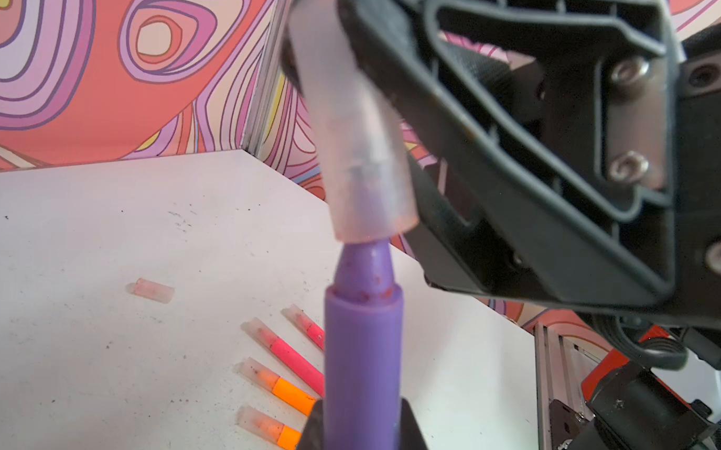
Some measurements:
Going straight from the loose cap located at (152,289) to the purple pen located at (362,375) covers 0.379 metres.
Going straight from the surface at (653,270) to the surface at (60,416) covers 0.351 metres.
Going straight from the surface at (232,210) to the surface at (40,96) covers 0.283 metres.
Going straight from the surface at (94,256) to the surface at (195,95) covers 0.396 metres.
